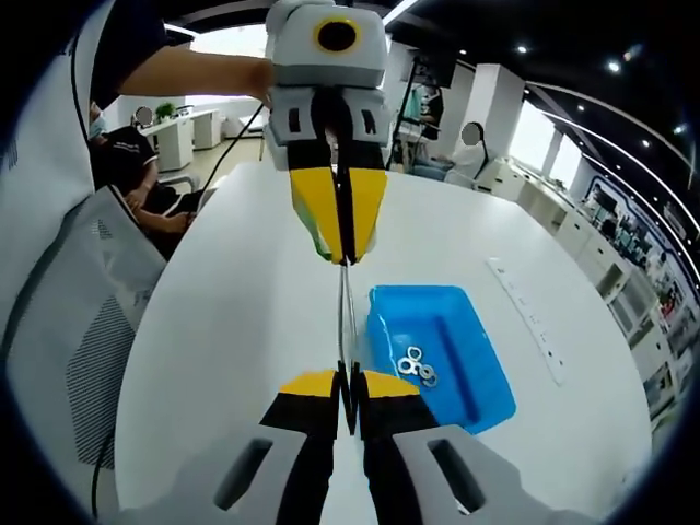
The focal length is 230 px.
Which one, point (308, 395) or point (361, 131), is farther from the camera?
point (361, 131)

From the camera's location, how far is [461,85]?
2.968m

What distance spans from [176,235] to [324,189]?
2.511 ft

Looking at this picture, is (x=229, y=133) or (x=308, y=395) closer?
(x=308, y=395)

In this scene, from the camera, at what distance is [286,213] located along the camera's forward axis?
0.419 metres

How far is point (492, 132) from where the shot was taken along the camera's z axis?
9.651 feet

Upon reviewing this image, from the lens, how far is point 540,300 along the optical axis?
361mm

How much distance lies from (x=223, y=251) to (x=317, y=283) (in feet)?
0.523

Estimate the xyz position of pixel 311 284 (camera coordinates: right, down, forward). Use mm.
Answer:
(-53, 23, 299)

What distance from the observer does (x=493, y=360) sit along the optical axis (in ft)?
0.634

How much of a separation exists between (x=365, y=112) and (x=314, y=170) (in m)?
0.062

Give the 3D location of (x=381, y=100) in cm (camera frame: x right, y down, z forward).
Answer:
(2.1, -11.7, 13.1)

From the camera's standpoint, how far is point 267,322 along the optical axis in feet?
0.803

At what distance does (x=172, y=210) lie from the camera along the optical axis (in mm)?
688

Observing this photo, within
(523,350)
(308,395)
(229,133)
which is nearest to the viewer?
(308,395)

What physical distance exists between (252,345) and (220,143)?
4.553 meters

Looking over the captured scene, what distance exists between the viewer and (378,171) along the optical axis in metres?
0.112

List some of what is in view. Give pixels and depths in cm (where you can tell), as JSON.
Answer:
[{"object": "container", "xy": [459, 329], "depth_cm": 25.2}, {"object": "tweezers", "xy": [347, 317]}]
